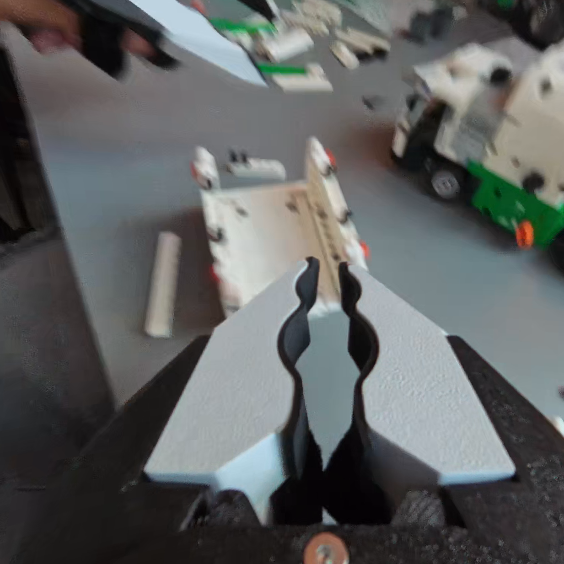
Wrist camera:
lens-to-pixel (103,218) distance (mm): 262
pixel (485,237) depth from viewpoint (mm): 251
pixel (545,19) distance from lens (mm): 394
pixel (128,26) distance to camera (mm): 207
